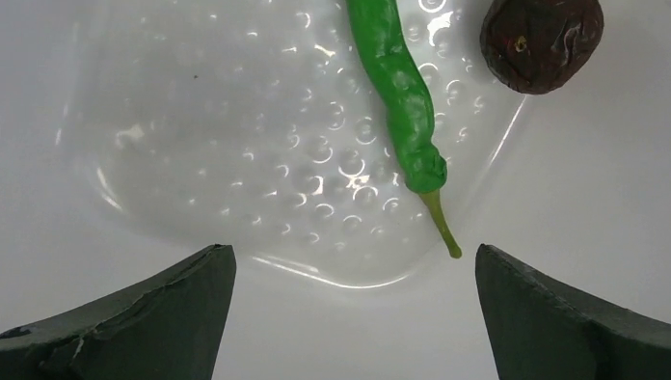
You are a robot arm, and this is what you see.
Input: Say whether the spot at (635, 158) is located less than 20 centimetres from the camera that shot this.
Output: no
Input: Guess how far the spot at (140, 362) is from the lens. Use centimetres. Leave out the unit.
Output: 8.8
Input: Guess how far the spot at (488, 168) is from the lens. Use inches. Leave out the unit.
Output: 9.5
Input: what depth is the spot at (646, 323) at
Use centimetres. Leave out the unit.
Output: 7.8
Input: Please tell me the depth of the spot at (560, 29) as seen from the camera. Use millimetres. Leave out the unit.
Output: 177
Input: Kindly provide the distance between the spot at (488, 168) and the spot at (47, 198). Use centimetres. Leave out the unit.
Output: 23.3
